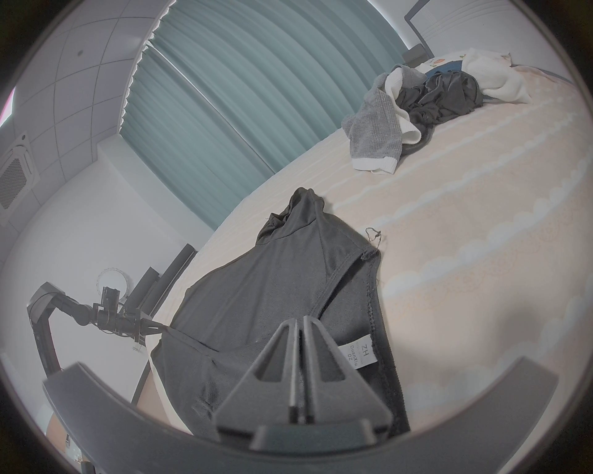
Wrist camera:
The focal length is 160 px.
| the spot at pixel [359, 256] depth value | 13cm |
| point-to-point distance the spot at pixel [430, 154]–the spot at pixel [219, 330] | 41cm |
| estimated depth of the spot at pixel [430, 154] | 17cm |
